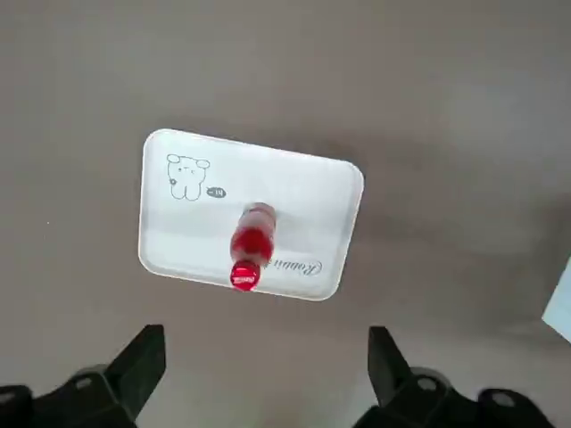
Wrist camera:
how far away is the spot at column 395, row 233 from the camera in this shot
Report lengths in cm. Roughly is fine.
Somewhere near 52 centimeters.
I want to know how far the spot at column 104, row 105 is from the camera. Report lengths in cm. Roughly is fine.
Roughly 46 centimeters from the viewpoint.
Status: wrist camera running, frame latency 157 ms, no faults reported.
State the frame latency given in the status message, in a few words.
157 ms
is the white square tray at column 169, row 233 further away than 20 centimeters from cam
yes
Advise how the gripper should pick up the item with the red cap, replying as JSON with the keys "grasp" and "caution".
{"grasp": "close the jaws across the narrow width of its body", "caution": "grip gently and avoid pushing down on what lies beneath it"}
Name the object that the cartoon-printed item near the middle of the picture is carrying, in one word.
Bottle
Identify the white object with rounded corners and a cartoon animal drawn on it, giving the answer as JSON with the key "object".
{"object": "tray"}
